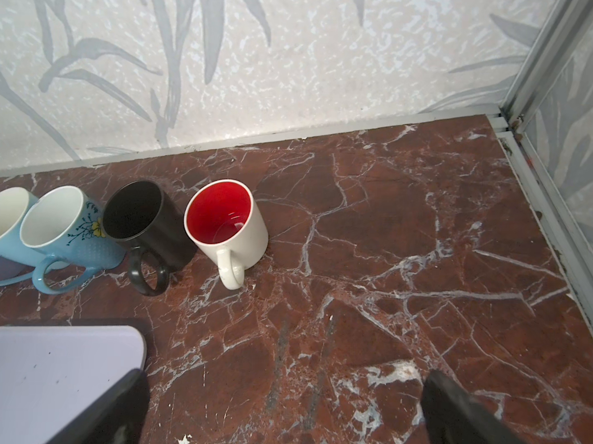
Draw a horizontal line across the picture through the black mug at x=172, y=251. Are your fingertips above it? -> no
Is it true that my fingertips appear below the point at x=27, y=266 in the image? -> yes
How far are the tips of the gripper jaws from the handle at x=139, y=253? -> 27.5cm
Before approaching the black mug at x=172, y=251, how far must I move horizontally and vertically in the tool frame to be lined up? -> left by 13.5cm, down by 10.1cm
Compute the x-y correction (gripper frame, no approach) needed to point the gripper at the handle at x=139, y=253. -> left by 15.8cm, down by 8.3cm
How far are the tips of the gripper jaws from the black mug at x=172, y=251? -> 29.4cm
